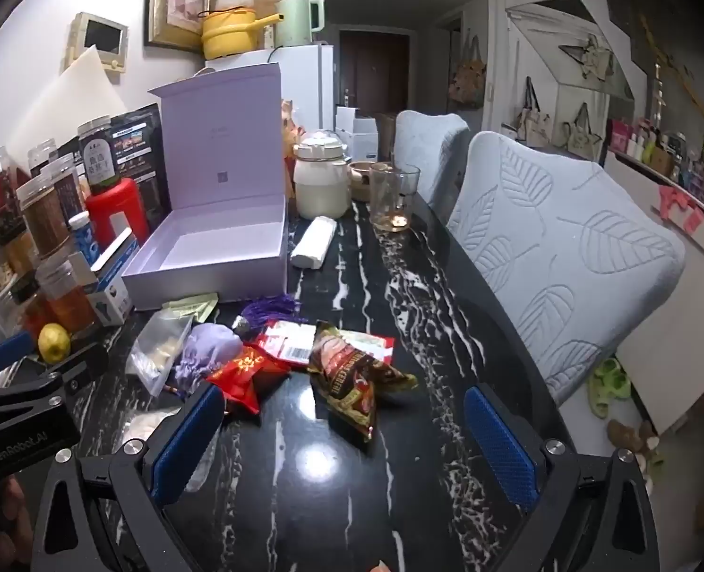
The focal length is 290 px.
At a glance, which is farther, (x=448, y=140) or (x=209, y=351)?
(x=448, y=140)

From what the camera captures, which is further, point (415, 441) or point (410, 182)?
point (410, 182)

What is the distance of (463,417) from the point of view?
227mm

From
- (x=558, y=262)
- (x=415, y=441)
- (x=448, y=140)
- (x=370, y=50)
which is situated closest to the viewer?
(x=415, y=441)

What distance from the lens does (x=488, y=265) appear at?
45.8cm

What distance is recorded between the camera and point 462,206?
0.528 meters

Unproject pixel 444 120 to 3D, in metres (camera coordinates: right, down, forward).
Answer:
(0.275, -0.491, 0.729)

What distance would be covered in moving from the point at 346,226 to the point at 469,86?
6.810 feet

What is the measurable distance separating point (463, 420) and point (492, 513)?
9.1cm

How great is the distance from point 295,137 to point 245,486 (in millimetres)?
528

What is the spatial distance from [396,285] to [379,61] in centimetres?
394.6

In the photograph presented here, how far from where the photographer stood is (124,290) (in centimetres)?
30.9

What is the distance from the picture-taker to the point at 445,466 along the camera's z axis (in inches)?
7.53

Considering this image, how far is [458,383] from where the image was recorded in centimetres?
25.7

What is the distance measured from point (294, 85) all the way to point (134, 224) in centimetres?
89.2

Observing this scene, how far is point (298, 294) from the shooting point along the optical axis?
1.188 ft

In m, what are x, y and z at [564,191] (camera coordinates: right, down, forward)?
(0.322, -0.147, 0.338)

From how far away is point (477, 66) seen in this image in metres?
1.567

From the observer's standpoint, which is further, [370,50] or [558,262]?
[370,50]

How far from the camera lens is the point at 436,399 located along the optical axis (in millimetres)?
244

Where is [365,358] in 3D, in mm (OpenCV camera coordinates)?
(11, 56, 220)

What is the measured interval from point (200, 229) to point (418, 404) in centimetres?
48.2

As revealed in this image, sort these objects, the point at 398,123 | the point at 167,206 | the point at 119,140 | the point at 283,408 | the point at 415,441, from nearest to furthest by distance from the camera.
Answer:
1. the point at 415,441
2. the point at 283,408
3. the point at 119,140
4. the point at 167,206
5. the point at 398,123
